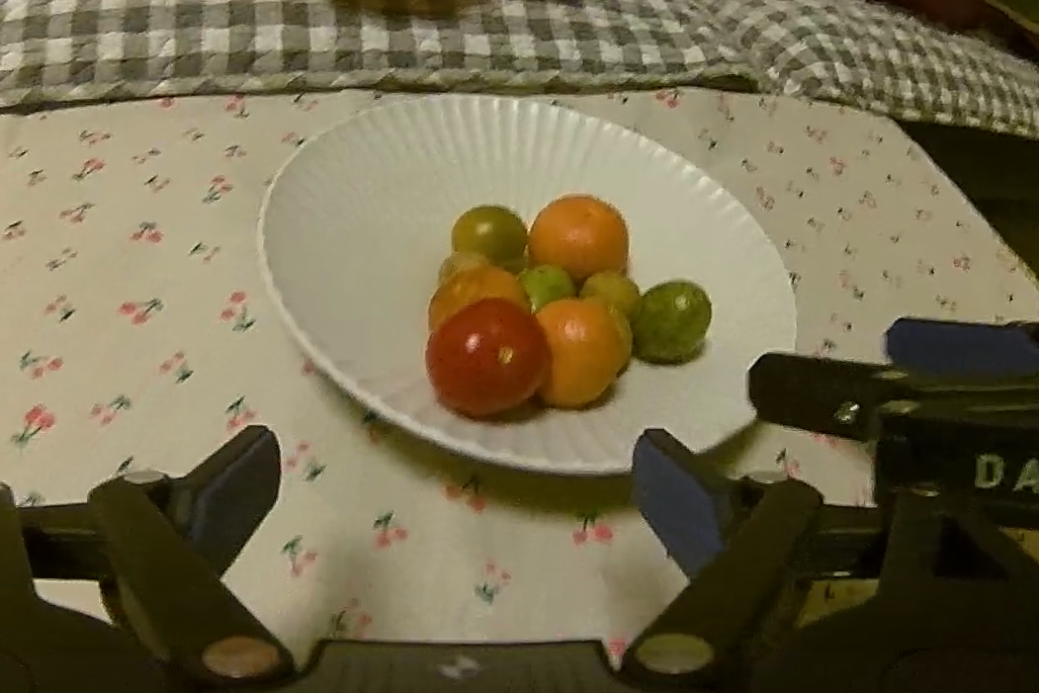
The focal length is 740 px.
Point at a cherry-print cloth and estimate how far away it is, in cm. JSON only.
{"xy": [41, 304], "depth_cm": 26.8}
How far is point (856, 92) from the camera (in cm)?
51.2
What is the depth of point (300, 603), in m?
0.197
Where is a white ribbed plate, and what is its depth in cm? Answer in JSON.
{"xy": [359, 212], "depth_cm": 30.0}
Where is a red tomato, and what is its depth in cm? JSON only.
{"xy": [491, 350], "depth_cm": 21.0}
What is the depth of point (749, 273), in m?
0.293
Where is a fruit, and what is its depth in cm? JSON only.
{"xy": [578, 233], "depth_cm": 29.3}
